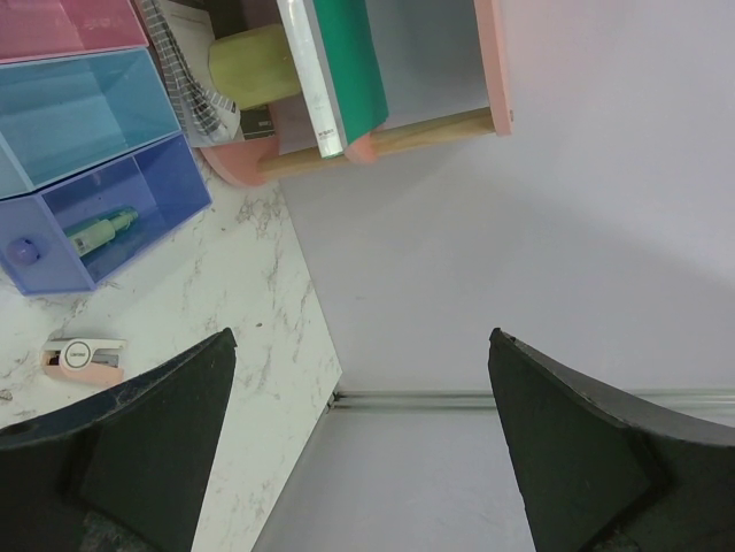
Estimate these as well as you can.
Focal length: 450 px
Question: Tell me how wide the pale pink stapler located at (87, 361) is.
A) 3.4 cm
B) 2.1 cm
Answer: A

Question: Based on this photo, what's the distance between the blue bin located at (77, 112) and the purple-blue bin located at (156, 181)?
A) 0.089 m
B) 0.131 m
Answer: A

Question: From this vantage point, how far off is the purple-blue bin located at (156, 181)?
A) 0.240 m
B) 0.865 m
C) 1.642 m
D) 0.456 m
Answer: D

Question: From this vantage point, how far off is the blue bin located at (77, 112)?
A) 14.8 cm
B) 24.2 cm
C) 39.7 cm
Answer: C

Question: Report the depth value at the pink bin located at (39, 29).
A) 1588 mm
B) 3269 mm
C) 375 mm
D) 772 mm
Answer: C

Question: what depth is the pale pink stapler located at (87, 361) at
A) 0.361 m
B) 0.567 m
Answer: A

